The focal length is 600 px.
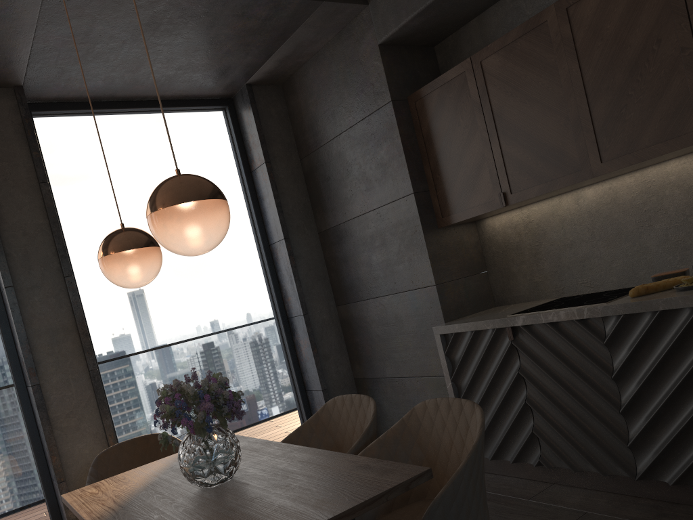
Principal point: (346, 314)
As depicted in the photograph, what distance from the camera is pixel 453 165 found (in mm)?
3660

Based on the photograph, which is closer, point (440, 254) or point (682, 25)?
point (682, 25)

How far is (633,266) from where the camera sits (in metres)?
3.23

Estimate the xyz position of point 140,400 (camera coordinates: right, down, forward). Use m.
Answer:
(-1.43, 0.60, 4.16)

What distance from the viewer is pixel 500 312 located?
3637 millimetres

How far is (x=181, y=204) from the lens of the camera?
165cm

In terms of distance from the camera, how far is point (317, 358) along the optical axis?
4.63 m

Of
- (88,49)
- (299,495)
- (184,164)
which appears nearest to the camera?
(299,495)

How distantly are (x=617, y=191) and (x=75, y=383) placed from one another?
335 cm

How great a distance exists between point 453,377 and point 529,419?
55 centimetres

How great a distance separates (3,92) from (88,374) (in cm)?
180

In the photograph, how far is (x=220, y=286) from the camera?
457 cm

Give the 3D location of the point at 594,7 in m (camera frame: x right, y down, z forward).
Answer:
(1.14, -1.41, 2.75)

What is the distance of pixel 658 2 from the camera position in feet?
8.30

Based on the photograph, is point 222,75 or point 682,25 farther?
point 222,75

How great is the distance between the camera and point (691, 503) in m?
2.68

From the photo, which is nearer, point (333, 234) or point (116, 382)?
point (116, 382)

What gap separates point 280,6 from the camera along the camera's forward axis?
3488 millimetres

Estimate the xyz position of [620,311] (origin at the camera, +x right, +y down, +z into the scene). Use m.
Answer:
(1.24, -0.01, 2.71)

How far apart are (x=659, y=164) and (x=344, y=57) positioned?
213 centimetres

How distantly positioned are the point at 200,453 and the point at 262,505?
1.20ft

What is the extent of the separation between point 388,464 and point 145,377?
2.85 m

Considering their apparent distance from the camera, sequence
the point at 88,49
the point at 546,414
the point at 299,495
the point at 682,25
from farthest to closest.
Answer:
the point at 88,49 > the point at 546,414 > the point at 682,25 > the point at 299,495
